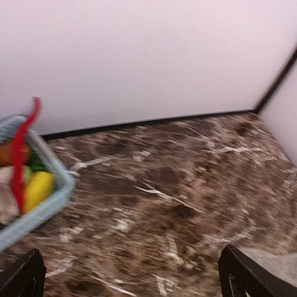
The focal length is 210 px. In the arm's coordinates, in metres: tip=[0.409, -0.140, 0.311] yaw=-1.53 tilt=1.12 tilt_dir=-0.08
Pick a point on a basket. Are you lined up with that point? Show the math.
Basket: at (27, 222)
Where the gripper would land if lowered vertically: (91, 286)
Error right in the image ≈ -0.121 m
Error up in the image ≈ 0.092 m
Image right, in the arm's axes = (cos(yaw), sin(yaw)) = (cos(-1.53), sin(-1.53)) = (0.041, -0.999)
Image up, in the arm's axes = (-sin(yaw), cos(yaw)) = (0.999, 0.041)
Move = error right * image right + error up * image up = -0.121 * (0.041, -0.999) + 0.092 * (0.999, 0.041) = (0.087, 0.125) m
Target = tip + move = (0.409, -0.140) + (0.087, 0.125) = (0.496, -0.015) m
Distance to move = sqrt(0.087^2 + 0.125^2) = 0.152 m
Lined up (within 0.02 m)? 0.152 >= 0.02, so no
